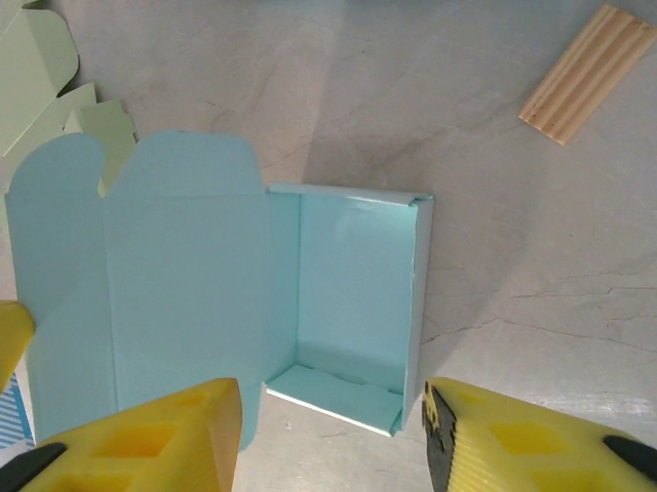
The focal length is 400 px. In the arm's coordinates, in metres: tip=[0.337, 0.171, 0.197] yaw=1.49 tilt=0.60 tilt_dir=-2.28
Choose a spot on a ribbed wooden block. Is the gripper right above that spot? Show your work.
Ribbed wooden block: pixel (585, 86)
Spot straight below the gripper: (471, 269)
Gap right in the image ≈ 0.054 m
Gap up in the image ≈ 0.099 m
Image right, in the arm's axes = (cos(yaw), sin(yaw)) = (cos(1.49), sin(1.49)) = (0.081, 0.997)
Image up, in the arm's axes = (-sin(yaw), cos(yaw)) = (-0.997, 0.081)
Move = gap right · image right + gap up · image up = 0.054 · (0.081, 0.997) + 0.099 · (-0.997, 0.081) = (-0.094, 0.062) m
New position = tip + move = (0.337, 0.171) + (-0.094, 0.062) = (0.243, 0.233) m
Distance to move = √((-0.094)² + 0.062²) = 0.113 m
Lined up (within 0.02 m)? 0.113 ≥ 0.02, so no
